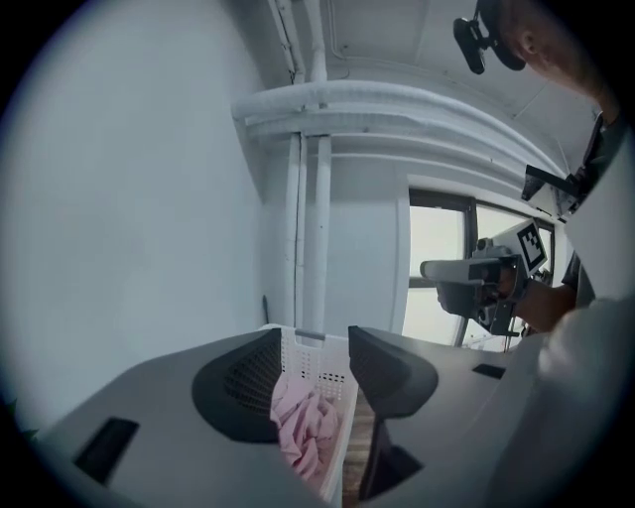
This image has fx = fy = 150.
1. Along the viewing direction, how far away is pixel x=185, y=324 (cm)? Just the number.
46.0
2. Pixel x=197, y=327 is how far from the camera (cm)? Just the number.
52.3
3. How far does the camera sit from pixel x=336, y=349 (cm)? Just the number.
33.2
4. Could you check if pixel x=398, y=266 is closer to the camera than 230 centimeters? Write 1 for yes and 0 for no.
1
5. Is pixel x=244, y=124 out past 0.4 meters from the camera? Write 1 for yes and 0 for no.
1
